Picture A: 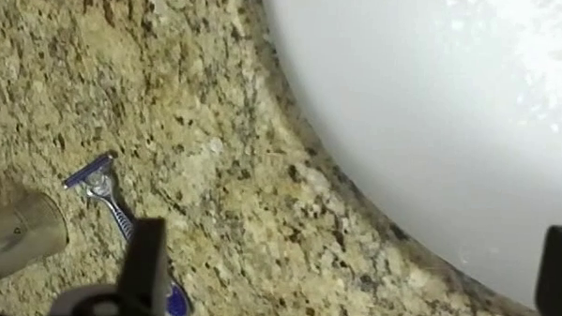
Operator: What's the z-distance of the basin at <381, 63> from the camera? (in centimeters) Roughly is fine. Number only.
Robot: 35
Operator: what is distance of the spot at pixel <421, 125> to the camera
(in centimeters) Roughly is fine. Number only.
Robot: 35
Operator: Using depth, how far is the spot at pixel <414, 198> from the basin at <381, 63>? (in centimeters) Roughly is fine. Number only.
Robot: 7
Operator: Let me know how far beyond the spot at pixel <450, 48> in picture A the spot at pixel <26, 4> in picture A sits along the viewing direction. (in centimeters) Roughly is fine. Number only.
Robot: 15
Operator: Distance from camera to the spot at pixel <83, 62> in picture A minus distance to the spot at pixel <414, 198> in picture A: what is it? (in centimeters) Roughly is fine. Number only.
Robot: 11
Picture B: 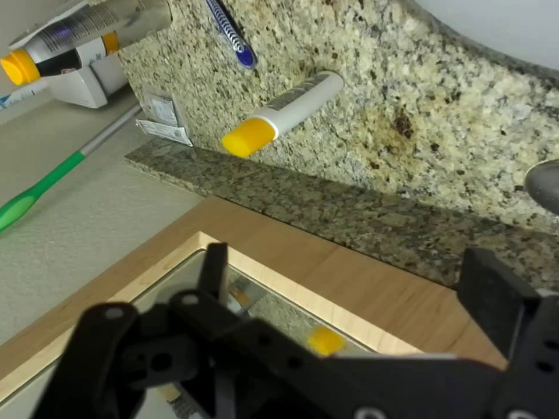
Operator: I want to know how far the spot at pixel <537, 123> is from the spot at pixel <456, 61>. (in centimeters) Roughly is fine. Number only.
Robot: 6
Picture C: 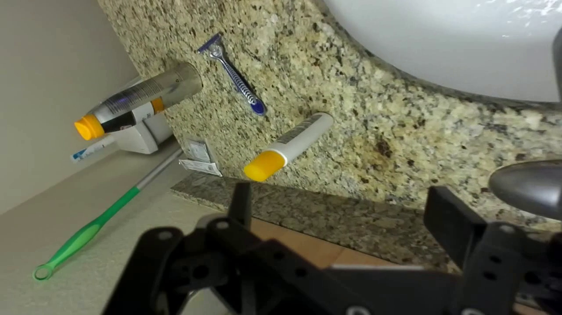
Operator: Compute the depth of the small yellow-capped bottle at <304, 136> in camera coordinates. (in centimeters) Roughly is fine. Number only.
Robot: 34
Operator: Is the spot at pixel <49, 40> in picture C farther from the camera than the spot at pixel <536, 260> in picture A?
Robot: Yep
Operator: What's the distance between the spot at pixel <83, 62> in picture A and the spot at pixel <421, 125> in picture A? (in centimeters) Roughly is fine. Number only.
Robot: 23
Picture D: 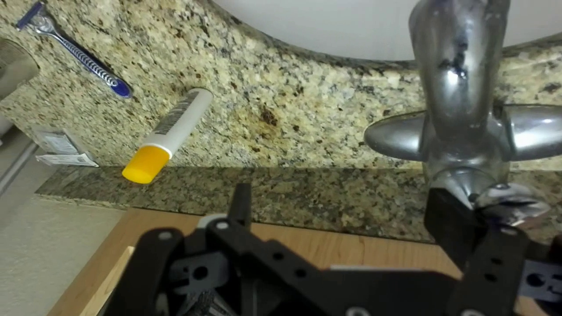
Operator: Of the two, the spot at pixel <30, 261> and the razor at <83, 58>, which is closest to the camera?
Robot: razor at <83, 58>
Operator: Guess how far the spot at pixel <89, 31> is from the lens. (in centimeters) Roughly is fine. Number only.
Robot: 34
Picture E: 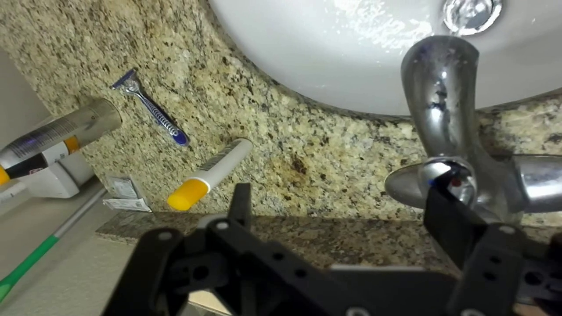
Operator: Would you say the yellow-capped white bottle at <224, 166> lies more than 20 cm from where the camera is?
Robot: Yep
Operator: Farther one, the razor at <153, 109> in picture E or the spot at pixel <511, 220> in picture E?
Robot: razor at <153, 109> in picture E
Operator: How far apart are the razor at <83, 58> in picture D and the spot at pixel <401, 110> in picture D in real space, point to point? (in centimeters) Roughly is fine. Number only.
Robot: 34
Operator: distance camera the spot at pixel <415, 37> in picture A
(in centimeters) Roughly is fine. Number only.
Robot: 34
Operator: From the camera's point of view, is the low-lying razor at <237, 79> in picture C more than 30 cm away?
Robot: Yep
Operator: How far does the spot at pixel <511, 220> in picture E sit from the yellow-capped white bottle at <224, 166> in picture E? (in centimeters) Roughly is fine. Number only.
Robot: 26
